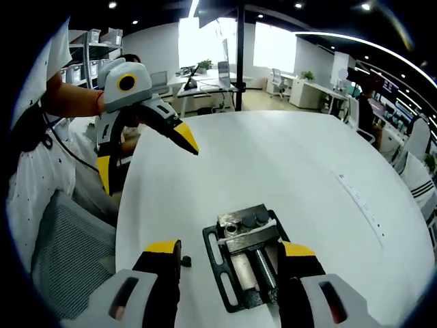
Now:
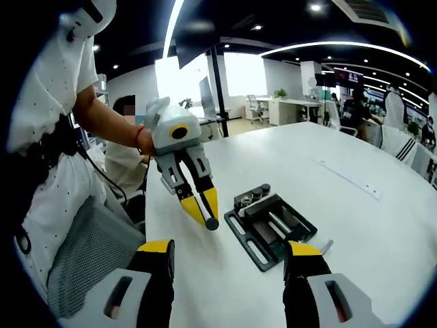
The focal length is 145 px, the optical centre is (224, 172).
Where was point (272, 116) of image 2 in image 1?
[294, 96]
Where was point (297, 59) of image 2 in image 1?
[332, 47]
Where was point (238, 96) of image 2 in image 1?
[263, 67]
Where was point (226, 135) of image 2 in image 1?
[238, 109]
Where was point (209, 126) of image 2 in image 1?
[223, 95]
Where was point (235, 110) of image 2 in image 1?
[257, 80]
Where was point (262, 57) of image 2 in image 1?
[296, 35]
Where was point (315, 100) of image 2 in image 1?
[341, 92]
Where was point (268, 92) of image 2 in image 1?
[295, 71]
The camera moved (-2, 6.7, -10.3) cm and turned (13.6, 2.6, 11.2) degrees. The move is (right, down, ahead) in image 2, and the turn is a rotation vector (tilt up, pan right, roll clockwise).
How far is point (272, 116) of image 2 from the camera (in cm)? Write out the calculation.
Same point in image 1: (294, 96)
Lens distortion: too large to triangulate
Depth ≈ 372.3 cm
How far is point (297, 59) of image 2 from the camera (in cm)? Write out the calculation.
Same point in image 1: (332, 47)
Lens distortion: too large to triangulate
Depth ≈ 394.0 cm
